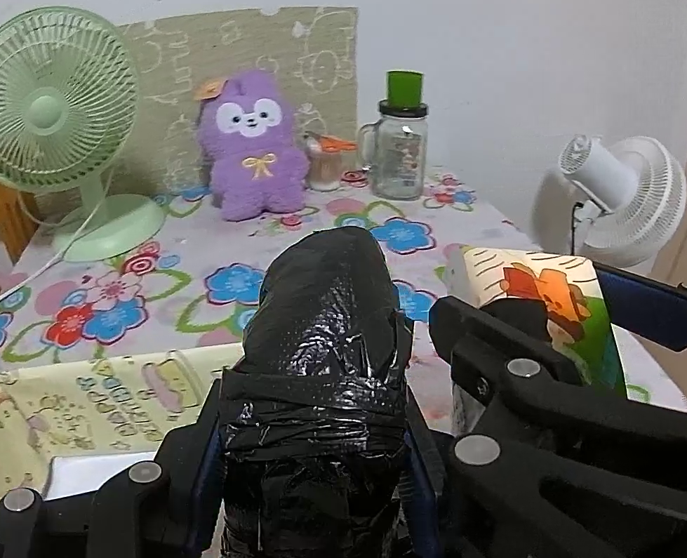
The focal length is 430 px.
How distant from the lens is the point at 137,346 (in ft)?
1.223

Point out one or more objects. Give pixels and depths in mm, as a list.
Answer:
- purple plush (255, 149): 553 mm
- green lid (405, 90): 557 mm
- green desk fan (51, 121): 348 mm
- yellow fabric box (79, 408): 228 mm

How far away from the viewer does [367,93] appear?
2.225 feet

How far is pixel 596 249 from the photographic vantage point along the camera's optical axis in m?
0.780

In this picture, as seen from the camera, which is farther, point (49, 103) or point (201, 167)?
point (201, 167)

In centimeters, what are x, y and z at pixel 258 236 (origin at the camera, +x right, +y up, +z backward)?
(-10.8, 5.4, -54.3)

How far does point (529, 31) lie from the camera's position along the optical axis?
68.4cm

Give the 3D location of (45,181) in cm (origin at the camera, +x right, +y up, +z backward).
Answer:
(-33.7, 11.3, -39.8)

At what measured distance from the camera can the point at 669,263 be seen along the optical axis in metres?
1.094

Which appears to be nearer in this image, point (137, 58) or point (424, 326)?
point (424, 326)

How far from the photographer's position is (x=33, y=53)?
0.310 meters

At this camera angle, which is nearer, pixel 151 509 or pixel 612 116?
pixel 151 509

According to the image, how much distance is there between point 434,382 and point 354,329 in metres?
0.254

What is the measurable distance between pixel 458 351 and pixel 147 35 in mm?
645

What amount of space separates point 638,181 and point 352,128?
0.581 meters

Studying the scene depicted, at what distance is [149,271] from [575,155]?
0.761 m

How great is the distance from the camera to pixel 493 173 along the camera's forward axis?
0.841 metres

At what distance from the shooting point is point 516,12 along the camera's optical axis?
0.657m
